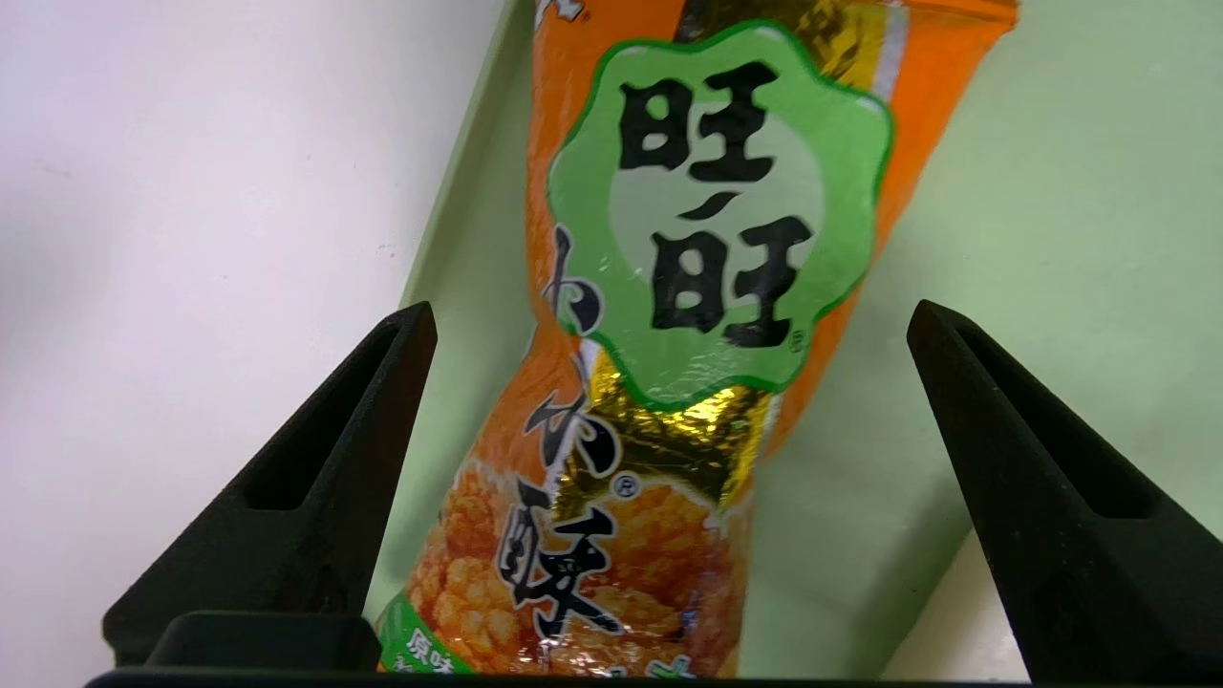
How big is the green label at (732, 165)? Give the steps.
Actual size ≈ 6.8 cm
Edge pixels: (609, 352), (807, 54)
Apparent size = √((807 − 609)² + (352 − 54)²) = 358 px
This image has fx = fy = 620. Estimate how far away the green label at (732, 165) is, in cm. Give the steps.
Depth = focal length × actual size / apparent size = 620 × 6.8 / 358 = 11.8 cm
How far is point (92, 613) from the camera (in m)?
0.230
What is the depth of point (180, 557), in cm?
6.6
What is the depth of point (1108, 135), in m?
0.140
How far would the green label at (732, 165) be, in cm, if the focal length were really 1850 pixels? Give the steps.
Depth = focal length × actual size / apparent size = 1850 × 6.8 / 358 = 35.1 cm
